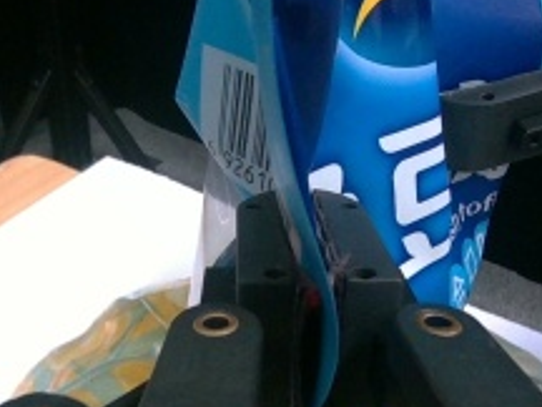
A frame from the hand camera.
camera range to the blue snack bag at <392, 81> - 5.0 in
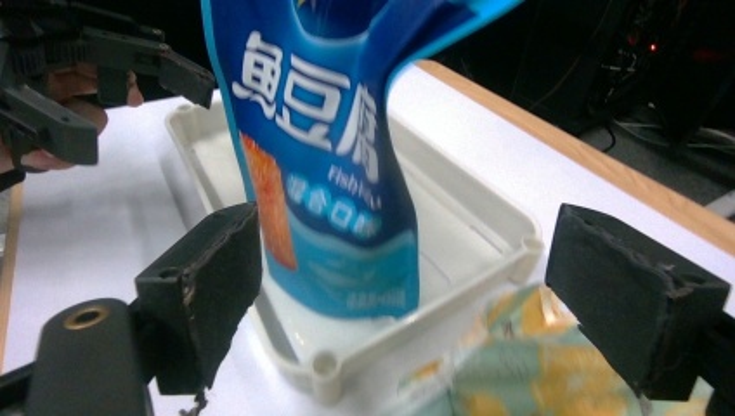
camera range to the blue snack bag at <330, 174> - 7.1 in
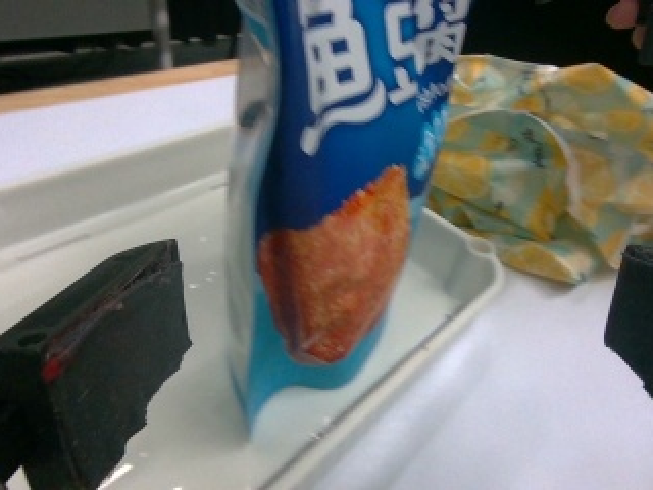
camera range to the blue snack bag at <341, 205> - 5.3 in
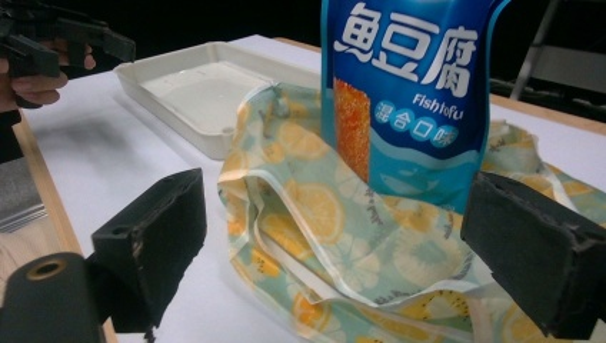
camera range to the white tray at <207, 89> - 20.2 in
